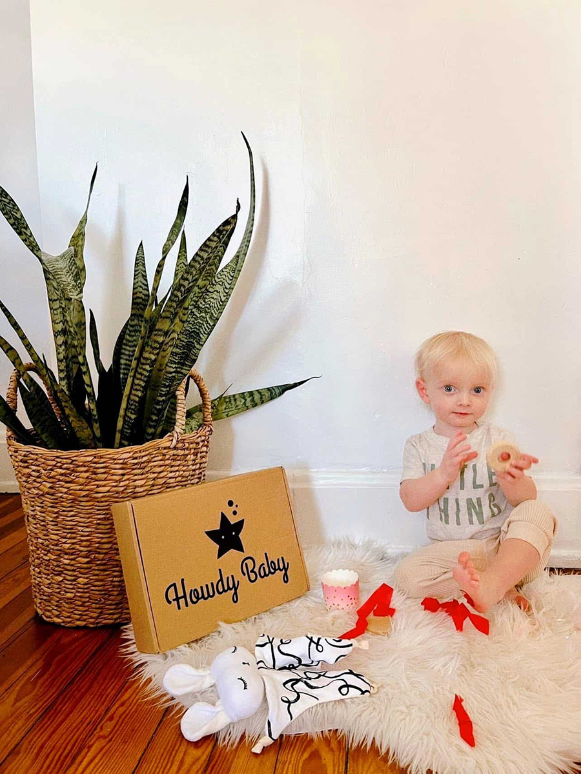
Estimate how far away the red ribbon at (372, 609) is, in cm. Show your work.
Opposite edges: (388, 584), (351, 639)
Real size ≈ 13.1 cm
Apparent size = √((388 - 351)² + (639 - 584)²) = 66 px
Focal length ≈ 670 px
Depth = focal length · real size / apparent size = 670 · 13.1 / 66 = 133.0 cm
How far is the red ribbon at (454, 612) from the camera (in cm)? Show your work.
Opposite edges: (427, 597), (487, 635)
Real size ≈ 13.4 cm
Apparent size = √((487 - 427)² + (635 - 597)²) = 71 px
Depth = focal length · real size / apparent size = 670 · 13.4 / 71 = 126.5 cm
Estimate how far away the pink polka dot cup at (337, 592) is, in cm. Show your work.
Opposite edges: (340, 569), (340, 610)
Real size ≈ 8.6 cm
Apparent size = 610 - 569 = 41 px
Depth = focal length · real size / apparent size = 670 · 8.6 / 41 = 140.5 cm
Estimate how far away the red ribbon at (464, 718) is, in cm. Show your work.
Opposite edges: (456, 694), (471, 747)
Real size ≈ 8.1 cm
Apparent size = √((471 - 456)² + (747 - 694)²) = 55 px
Depth = focal length · real size / apparent size = 670 · 8.1 / 55 = 98.7 cm
